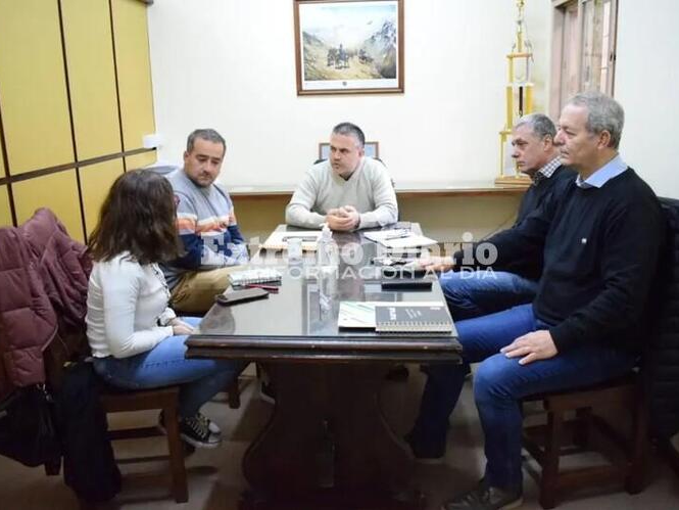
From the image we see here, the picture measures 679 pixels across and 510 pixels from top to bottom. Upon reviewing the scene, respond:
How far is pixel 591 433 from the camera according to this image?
247 centimetres

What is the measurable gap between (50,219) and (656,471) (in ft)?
7.44

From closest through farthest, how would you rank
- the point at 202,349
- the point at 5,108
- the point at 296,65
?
the point at 202,349
the point at 5,108
the point at 296,65

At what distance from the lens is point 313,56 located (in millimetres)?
4180

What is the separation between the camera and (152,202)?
1.92 metres

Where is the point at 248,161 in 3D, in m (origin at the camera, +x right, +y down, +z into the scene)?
(-0.63, -0.65, 4.36)

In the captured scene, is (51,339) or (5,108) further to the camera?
(5,108)

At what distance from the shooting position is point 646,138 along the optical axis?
239cm

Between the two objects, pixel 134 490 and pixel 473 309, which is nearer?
pixel 134 490

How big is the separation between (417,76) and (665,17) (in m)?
2.06

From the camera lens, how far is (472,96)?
4170mm

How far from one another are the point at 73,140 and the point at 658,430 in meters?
2.83

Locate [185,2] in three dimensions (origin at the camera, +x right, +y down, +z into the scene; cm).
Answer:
(-102, -167, 416)

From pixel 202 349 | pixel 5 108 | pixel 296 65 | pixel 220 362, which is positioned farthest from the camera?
pixel 296 65

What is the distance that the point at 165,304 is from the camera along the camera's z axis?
2023 millimetres

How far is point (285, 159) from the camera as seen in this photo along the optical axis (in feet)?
14.3

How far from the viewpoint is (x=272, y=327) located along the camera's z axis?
1711 mm

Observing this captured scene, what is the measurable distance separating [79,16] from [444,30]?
2.21 meters

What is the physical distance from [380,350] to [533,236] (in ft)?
3.77

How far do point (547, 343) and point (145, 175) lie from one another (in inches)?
52.8

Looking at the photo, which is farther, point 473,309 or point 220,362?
point 473,309

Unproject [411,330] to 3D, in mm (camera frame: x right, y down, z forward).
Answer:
(189, 197, 1628)

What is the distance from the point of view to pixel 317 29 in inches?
163
